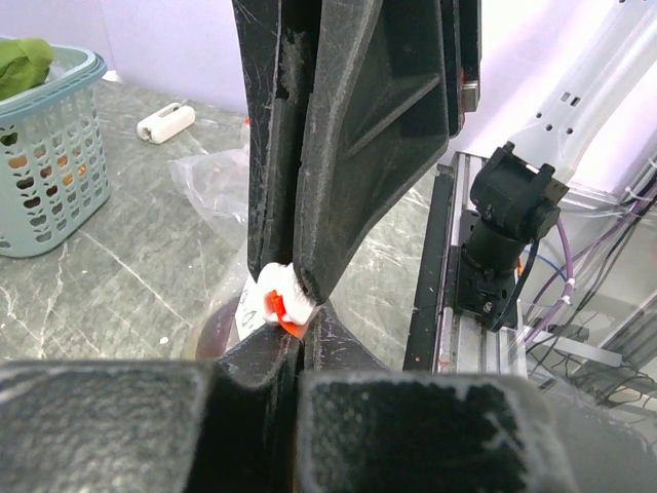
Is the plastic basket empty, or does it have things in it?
The basket has things in it.
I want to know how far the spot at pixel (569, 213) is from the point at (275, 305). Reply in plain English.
In the real scene, the spot at pixel (569, 213) and the point at (275, 305) are separated by 73.7 centimetres, point to point.
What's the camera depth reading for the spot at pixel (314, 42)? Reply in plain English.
The distance from the camera to the spot at pixel (314, 42) is 11.4 centimetres.
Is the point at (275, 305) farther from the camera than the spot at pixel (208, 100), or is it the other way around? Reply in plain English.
Of the point at (275, 305) and the spot at pixel (208, 100), the camera is farther from the spot at pixel (208, 100).
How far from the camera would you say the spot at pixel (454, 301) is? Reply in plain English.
The picture puts the spot at pixel (454, 301) at a depth of 45.8 centimetres.
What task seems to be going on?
Robot grippers seem to be handling a small white and orange-red item.
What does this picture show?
Black gripper jaws meet around a small white and orange-red item above a grey marbled surface, with a plastic basket, a clear plastic bag and another black mechanical part nearby.
